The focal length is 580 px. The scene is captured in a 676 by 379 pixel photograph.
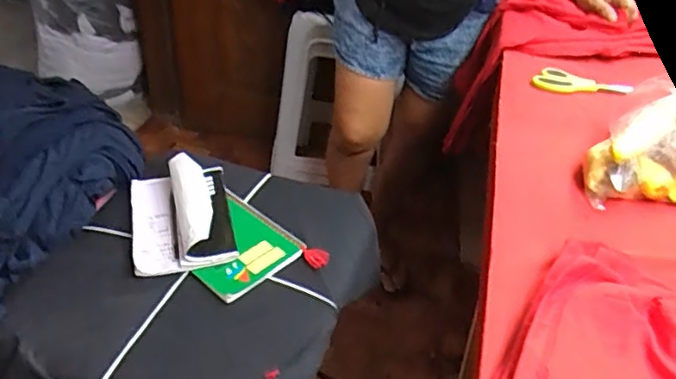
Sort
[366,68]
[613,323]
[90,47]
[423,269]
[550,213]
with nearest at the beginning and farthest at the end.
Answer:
1. [613,323]
2. [550,213]
3. [366,68]
4. [423,269]
5. [90,47]

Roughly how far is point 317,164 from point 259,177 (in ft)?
2.830

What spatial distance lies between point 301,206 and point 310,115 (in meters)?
1.230

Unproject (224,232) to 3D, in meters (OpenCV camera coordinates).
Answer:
(-0.174, 0.067, 0.890)

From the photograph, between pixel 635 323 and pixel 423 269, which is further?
pixel 423 269

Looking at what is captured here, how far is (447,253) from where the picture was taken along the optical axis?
5.596 feet

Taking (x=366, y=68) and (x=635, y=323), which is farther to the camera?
(x=366, y=68)

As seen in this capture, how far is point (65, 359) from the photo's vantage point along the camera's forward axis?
0.684 meters

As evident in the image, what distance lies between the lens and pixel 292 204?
0.956m

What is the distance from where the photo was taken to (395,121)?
1.551 m

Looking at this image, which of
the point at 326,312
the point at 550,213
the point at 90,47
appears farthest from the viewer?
the point at 90,47

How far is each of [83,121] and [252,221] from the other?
0.293 meters

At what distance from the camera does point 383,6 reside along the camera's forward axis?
3.887 ft

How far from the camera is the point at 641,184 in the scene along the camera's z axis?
0.671m

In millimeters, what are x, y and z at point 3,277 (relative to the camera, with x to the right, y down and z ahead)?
(-427, 113, 743)

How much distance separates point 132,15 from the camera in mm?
2095

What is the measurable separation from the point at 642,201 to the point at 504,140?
18.3 cm

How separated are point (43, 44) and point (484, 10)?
72.38 inches

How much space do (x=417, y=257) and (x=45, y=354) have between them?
3.966 feet

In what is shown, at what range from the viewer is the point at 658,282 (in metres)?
0.552

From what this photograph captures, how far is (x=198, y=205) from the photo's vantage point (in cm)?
84.7

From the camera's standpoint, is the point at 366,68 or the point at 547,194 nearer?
the point at 547,194

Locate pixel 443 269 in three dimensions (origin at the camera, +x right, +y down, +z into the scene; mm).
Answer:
(308, 233, 1694)
